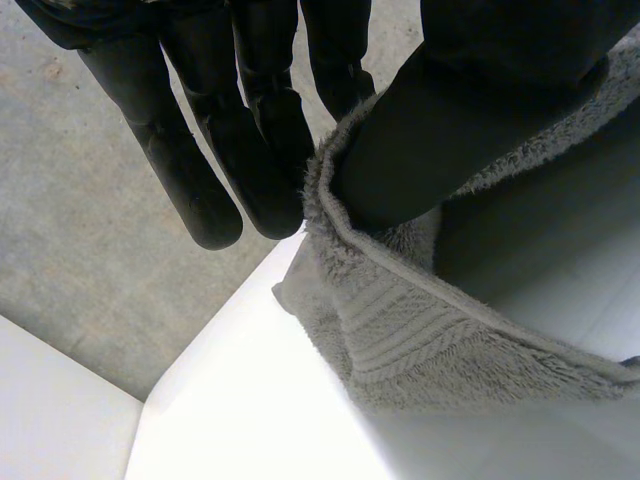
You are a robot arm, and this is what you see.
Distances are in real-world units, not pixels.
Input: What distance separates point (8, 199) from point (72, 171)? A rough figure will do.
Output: 4 inches
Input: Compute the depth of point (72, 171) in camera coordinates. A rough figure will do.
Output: 23 inches
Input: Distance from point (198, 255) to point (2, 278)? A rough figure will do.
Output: 11 inches
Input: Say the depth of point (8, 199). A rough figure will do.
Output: 22 inches
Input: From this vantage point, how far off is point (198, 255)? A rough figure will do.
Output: 25 inches
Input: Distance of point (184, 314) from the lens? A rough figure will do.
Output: 26 inches
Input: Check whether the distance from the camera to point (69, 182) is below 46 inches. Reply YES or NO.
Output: YES
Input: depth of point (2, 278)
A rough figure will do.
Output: 22 inches
